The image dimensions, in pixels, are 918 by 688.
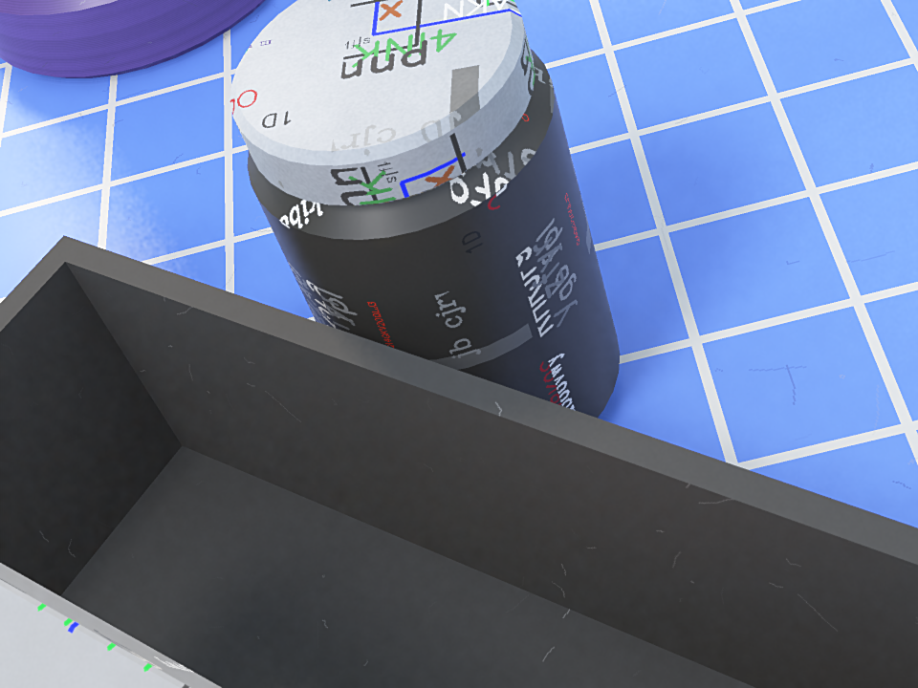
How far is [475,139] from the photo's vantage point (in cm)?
29.5

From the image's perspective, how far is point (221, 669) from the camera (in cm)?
35.1

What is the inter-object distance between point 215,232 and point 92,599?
0.129 metres

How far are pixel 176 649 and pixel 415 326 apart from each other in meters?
0.102

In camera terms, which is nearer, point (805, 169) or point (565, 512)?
point (565, 512)

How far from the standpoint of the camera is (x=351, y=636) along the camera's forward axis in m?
0.348

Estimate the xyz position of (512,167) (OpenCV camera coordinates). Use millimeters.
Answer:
(11, -36, 305)

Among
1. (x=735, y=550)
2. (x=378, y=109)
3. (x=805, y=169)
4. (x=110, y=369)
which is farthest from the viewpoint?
(x=805, y=169)

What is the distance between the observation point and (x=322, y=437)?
342mm

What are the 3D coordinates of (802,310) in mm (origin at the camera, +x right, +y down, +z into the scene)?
(87, -9, 382)

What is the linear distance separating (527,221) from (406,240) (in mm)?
27

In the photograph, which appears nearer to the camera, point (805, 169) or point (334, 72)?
point (334, 72)

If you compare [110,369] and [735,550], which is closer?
[735,550]

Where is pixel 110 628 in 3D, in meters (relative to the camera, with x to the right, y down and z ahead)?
(-0.062, 0.051, 0.269)

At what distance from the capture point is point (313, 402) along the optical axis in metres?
0.330

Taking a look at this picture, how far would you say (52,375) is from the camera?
353 mm

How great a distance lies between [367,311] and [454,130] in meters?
0.050

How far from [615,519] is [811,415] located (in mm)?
89

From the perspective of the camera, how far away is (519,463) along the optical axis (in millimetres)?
297

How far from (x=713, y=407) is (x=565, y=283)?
0.196 feet

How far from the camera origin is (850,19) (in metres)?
0.450

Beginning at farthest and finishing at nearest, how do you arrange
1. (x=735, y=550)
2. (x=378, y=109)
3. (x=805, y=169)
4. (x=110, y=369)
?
(x=805, y=169)
(x=110, y=369)
(x=378, y=109)
(x=735, y=550)

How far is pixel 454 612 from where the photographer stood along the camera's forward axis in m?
0.346
